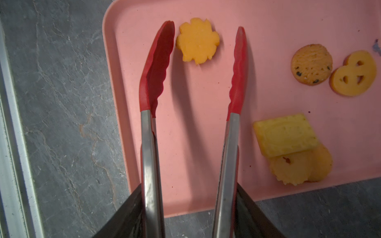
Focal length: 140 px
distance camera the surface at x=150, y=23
about 14.9 centimetres
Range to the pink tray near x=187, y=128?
about 15.4 centimetres
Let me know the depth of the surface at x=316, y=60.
about 14.5 centimetres
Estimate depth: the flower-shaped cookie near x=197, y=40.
about 13.9 centimetres
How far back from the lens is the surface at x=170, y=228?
about 16.0 centimetres
